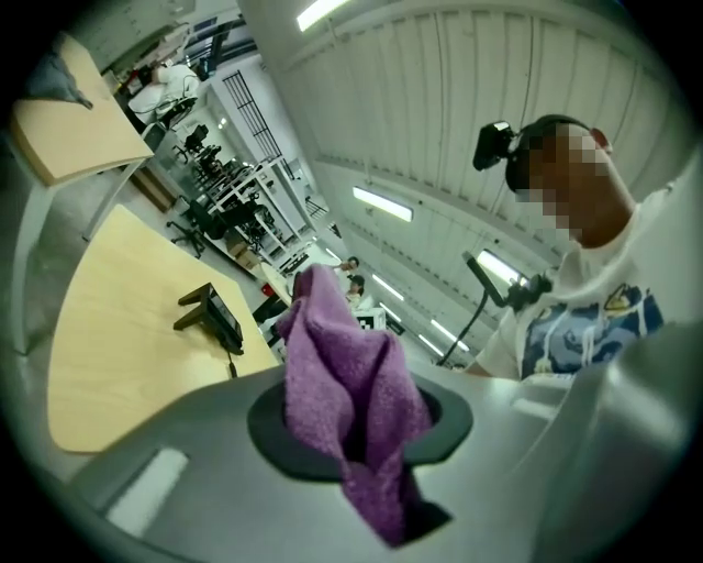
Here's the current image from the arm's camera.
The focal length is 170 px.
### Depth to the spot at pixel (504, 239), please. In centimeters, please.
The spot at pixel (504, 239) sits about 126.2 centimeters away.

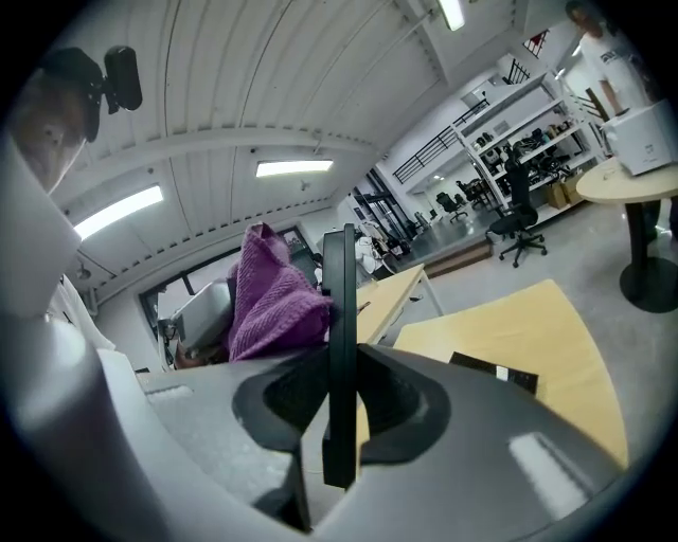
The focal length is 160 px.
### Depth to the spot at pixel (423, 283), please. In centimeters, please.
The spot at pixel (423, 283) sits about 119.1 centimeters away.

